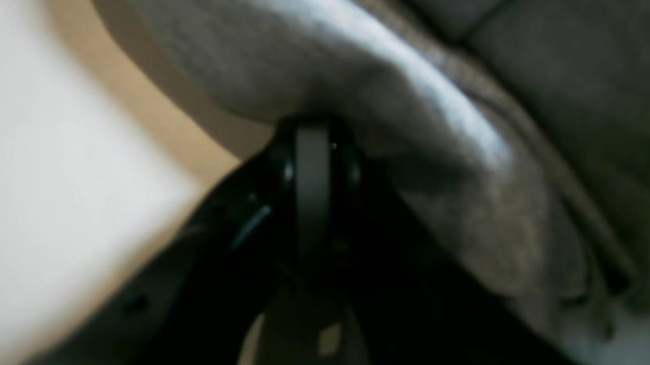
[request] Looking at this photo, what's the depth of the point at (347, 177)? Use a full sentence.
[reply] The estimated depth of the point at (347, 177) from the camera is 9.4 centimetres.
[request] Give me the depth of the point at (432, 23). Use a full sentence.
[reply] From the viewpoint of this photo, the point at (432, 23) is 10.7 centimetres away.
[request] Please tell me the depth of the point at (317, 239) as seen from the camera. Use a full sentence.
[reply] Along the camera's viewing axis, the point at (317, 239) is 9.8 centimetres out.
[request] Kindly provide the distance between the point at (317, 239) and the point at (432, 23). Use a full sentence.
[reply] Taking depth into account, the point at (317, 239) and the point at (432, 23) are 6.1 centimetres apart.
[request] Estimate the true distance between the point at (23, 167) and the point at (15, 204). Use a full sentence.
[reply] Going straight from the point at (23, 167) to the point at (15, 204) covers 0.9 centimetres.
